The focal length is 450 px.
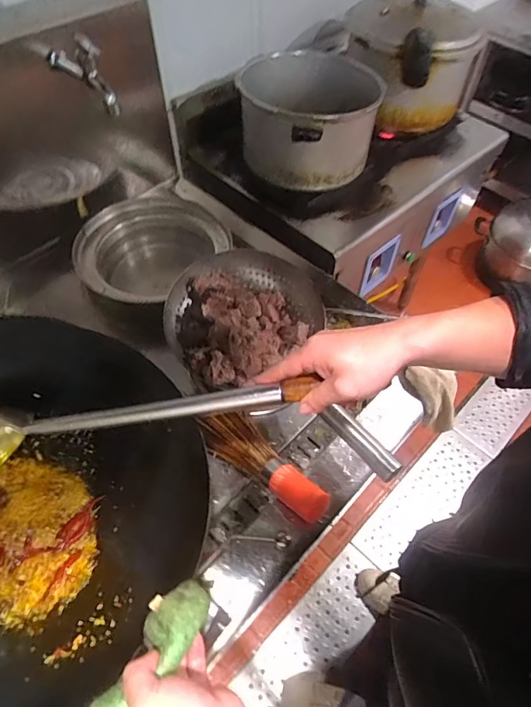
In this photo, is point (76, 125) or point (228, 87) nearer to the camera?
point (76, 125)

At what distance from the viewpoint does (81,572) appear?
1.767 feet

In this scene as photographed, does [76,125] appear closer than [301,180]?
Yes

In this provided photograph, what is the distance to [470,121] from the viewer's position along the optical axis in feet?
4.499

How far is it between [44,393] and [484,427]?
1.629 metres

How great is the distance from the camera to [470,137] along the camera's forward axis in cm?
135.9

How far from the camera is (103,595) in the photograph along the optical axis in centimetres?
51.0

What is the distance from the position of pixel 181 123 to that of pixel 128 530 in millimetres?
1041

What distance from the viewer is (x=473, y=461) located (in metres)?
1.641

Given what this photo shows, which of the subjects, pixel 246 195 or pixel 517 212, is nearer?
pixel 246 195

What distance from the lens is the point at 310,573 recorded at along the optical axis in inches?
53.89

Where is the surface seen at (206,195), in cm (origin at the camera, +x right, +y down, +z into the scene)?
(-14.3, -38.6, 112.6)

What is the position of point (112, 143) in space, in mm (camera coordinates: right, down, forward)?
(-356, -489, 1087)

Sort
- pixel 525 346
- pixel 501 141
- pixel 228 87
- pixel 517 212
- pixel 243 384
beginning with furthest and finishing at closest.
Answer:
pixel 517 212 → pixel 501 141 → pixel 228 87 → pixel 243 384 → pixel 525 346

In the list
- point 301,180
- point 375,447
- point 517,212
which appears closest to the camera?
point 375,447

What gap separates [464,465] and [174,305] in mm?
1299

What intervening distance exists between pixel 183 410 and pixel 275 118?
751 mm

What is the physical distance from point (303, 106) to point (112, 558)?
119.9 cm

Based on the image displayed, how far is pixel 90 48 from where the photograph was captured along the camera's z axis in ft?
2.314

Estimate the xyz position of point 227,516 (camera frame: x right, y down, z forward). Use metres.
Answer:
(-0.059, 0.256, 0.692)

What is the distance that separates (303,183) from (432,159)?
0.466m

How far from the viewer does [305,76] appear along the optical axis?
117.1 centimetres

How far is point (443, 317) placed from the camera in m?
0.406
